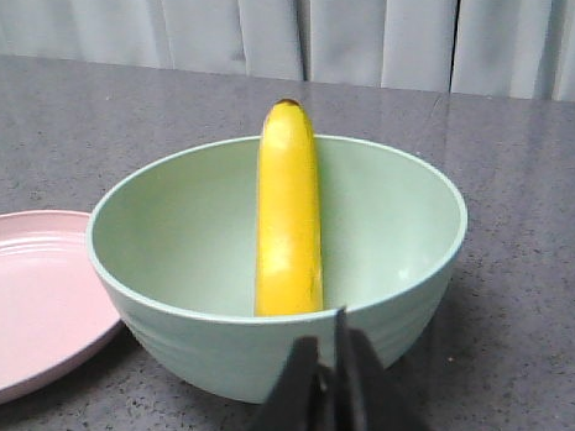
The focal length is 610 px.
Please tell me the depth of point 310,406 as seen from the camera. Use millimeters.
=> 88 millimeters or so.
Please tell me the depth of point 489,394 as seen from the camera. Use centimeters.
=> I'd estimate 33.3 centimeters.
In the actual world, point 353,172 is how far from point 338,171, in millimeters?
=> Approximately 11 millimeters.
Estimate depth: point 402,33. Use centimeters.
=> Somewhere near 76.2 centimeters.
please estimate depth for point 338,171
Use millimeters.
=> 414 millimeters from the camera.
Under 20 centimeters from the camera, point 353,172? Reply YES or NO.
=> NO.
